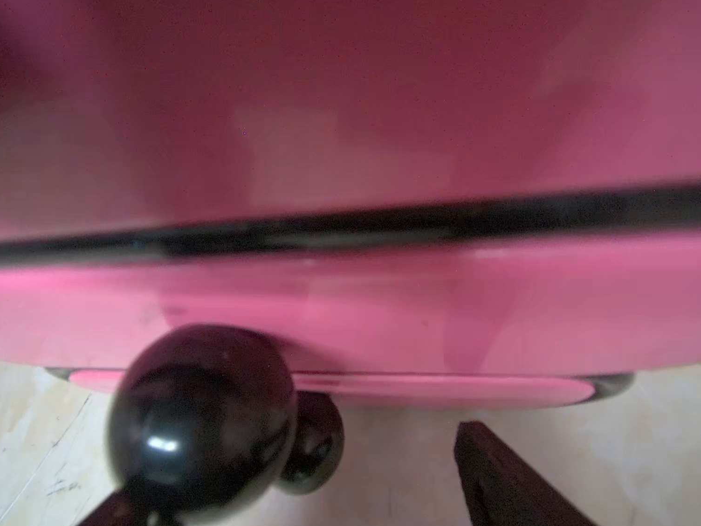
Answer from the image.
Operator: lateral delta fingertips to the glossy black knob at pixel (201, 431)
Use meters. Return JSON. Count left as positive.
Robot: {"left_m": 0.020}
